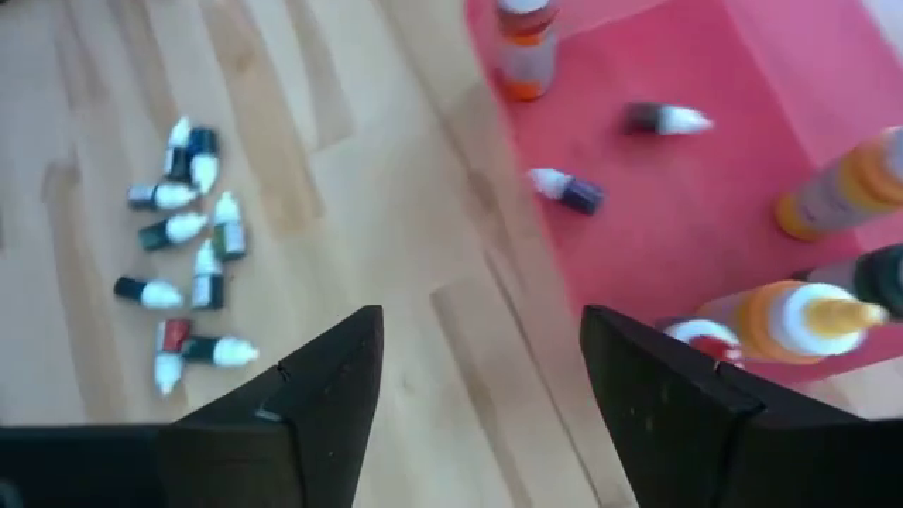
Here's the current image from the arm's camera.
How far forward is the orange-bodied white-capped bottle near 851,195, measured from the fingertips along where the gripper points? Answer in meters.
0.114 m.
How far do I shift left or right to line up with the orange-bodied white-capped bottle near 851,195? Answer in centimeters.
Right by 17.7 cm.
